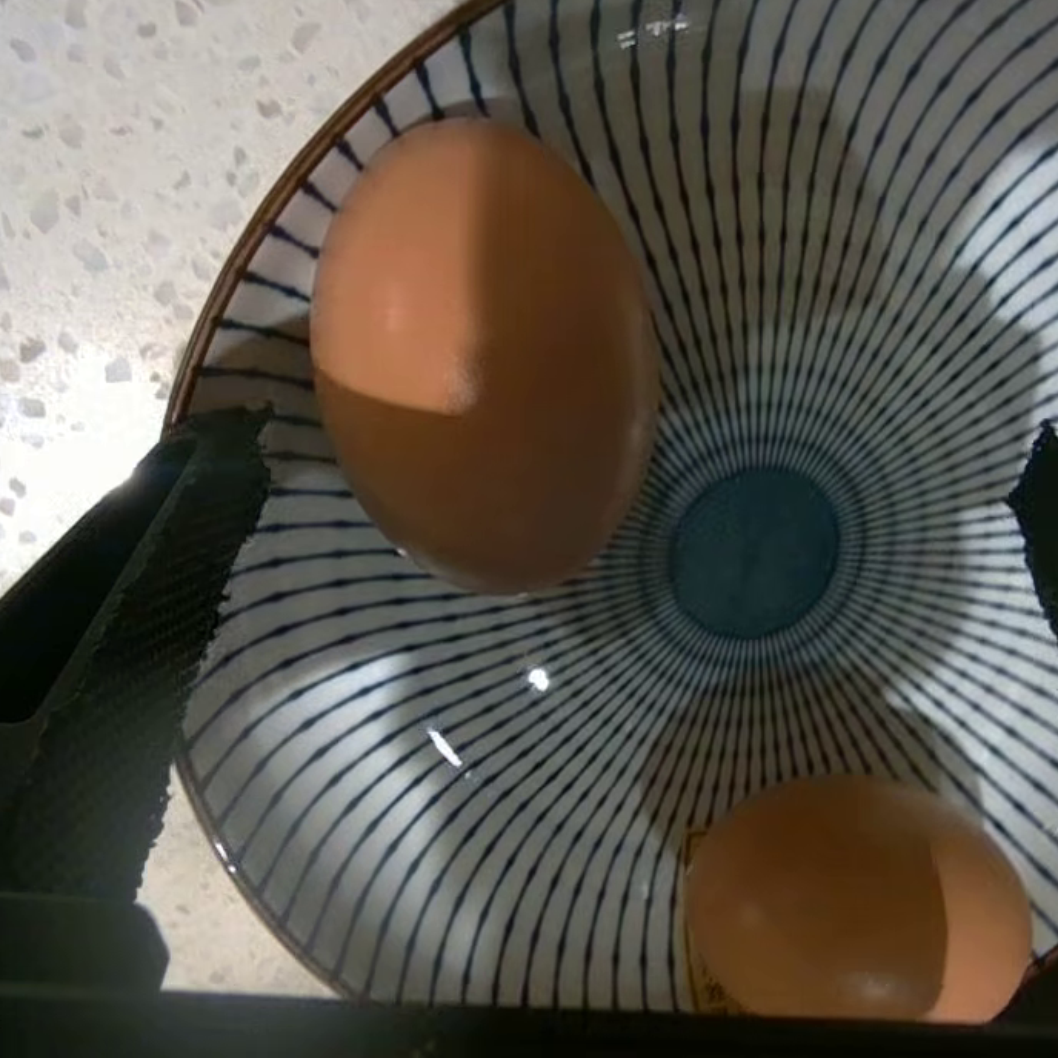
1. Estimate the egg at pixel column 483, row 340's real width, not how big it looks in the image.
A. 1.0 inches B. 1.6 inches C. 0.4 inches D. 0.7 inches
B
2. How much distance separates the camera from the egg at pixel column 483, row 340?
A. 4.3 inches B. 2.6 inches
A
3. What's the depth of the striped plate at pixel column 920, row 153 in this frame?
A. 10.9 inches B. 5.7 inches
B
